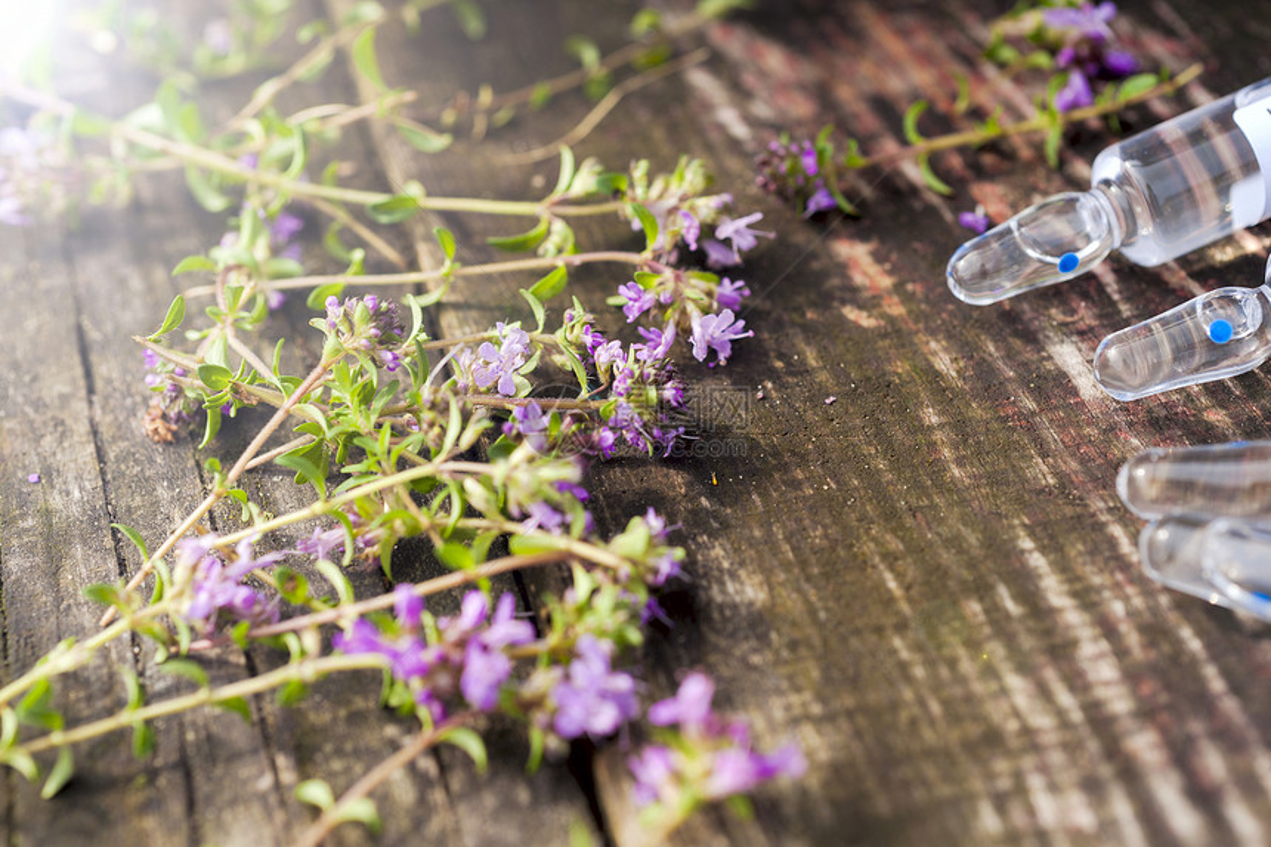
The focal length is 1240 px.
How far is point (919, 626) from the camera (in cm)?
17.8
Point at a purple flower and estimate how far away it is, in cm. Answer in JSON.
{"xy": [492, 655], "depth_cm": 15.9}
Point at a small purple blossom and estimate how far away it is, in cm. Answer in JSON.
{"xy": [593, 694], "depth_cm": 15.7}
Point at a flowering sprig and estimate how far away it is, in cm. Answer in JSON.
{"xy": [701, 757], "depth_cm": 14.9}
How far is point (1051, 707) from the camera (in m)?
0.169
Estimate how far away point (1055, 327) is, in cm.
21.7
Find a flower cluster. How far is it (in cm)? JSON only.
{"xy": [444, 649], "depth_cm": 16.1}
